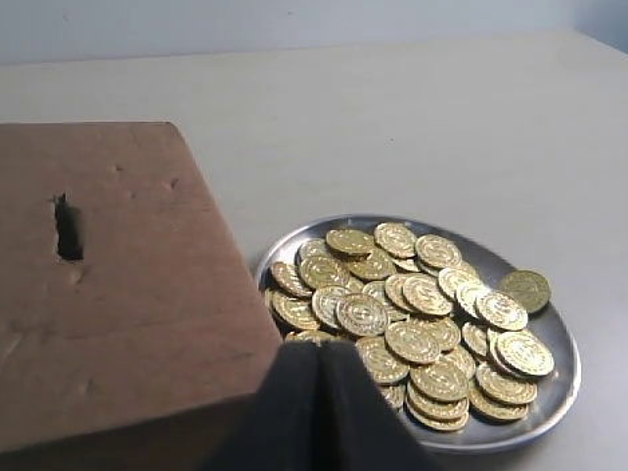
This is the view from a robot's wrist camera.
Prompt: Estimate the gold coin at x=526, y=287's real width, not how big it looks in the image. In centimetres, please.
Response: Just about 3.2 centimetres.

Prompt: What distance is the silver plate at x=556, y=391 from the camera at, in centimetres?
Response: That's 38.3 centimetres.

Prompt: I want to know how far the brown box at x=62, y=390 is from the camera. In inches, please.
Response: It's about 7.9 inches away.

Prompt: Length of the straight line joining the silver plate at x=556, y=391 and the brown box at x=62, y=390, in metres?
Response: Around 0.286 metres.

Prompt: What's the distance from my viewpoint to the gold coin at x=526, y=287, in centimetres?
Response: The camera is 45.4 centimetres from the gold coin at x=526, y=287.

